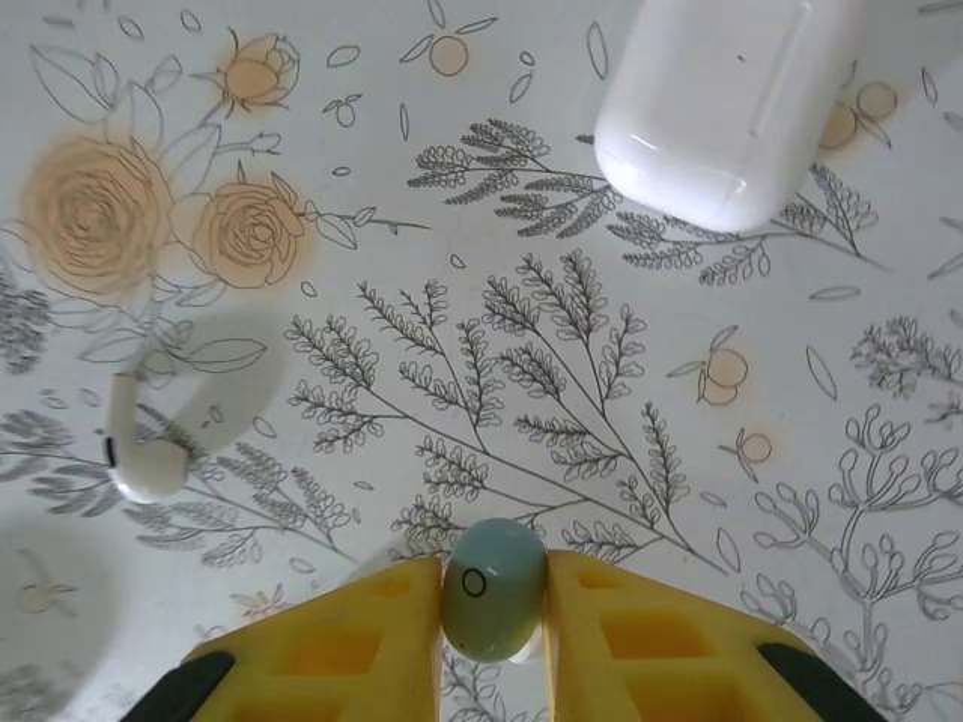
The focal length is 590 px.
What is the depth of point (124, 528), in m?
0.154
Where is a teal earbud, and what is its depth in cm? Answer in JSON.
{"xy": [492, 588], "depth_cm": 8.3}
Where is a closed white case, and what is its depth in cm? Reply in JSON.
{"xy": [739, 106], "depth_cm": 11.4}
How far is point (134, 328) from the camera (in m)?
0.150
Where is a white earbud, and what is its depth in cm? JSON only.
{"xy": [142, 452], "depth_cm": 14.2}
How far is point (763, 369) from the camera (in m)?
0.138
